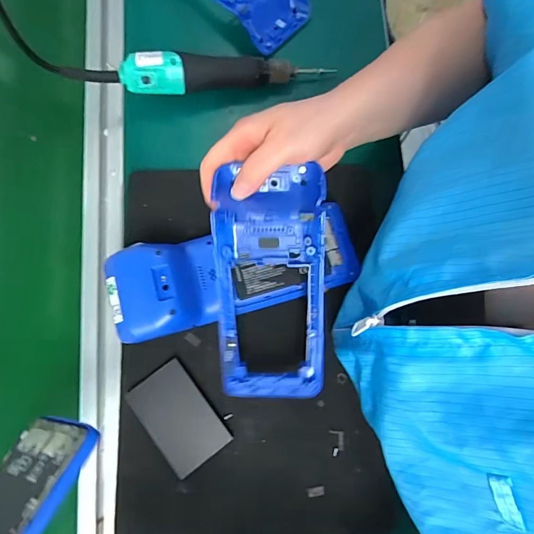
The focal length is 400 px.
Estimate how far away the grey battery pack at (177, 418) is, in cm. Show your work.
Endpoints: (148, 376), (207, 460)
Actual size ≈ 9.4 cm
Apparent size = √((207 - 148)² + (460 - 376)²) = 103 px
Depth = focal length · actual size / apparent size = 400 · 9.4 / 103 = 36.5 cm
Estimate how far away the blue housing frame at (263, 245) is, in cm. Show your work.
Endpoints: (280, 169), (280, 398)
Actual size ≈ 18.2 cm
Apparent size = 398 - 169 = 229 px
Depth = focal length · actual size / apparent size = 400 · 18.2 / 229 = 31.8 cm
